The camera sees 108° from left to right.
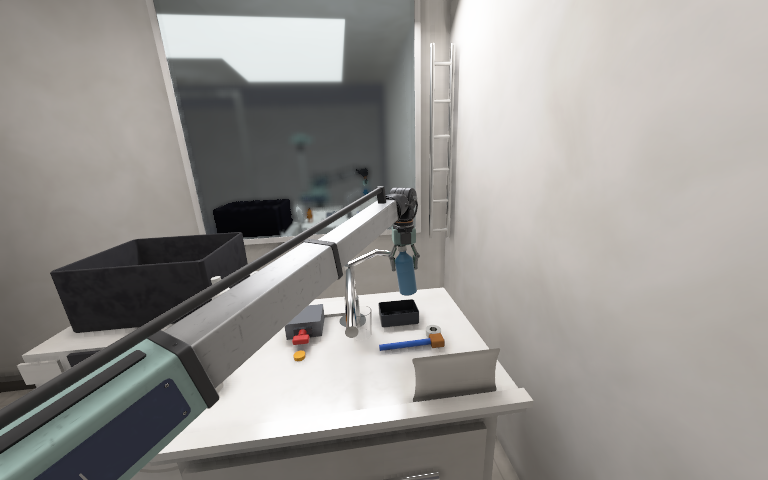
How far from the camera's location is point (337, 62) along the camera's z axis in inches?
66.01

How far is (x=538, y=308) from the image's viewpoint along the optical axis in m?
1.077

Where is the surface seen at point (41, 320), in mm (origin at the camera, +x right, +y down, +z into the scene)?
(-2305, 542, 1910)

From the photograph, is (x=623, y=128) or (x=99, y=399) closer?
(x=99, y=399)

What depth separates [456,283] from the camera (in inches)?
76.35

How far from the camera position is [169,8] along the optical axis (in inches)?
59.49

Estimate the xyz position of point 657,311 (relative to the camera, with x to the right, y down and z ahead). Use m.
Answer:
(0.626, 0.164, 0.649)

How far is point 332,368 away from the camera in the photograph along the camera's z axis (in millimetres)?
833

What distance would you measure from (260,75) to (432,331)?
5.537ft

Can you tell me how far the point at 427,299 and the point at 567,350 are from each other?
0.513 meters

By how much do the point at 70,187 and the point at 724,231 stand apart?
2804 mm

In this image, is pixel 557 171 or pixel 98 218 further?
pixel 98 218

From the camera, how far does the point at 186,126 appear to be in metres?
1.672

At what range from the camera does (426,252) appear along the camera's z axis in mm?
2119

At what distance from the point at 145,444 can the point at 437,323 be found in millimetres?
866

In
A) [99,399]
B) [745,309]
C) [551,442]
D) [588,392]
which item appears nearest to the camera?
[99,399]

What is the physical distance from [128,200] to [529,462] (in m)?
2.582

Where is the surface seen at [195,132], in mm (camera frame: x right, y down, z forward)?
(-1120, -639, 1686)

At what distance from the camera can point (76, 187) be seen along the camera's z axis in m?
1.718

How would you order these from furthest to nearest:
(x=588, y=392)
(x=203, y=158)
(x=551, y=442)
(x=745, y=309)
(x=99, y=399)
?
(x=203, y=158) > (x=551, y=442) > (x=588, y=392) > (x=745, y=309) > (x=99, y=399)

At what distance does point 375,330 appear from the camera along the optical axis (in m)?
1.007

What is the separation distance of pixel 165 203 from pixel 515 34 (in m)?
2.101

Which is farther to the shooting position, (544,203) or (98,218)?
(98,218)
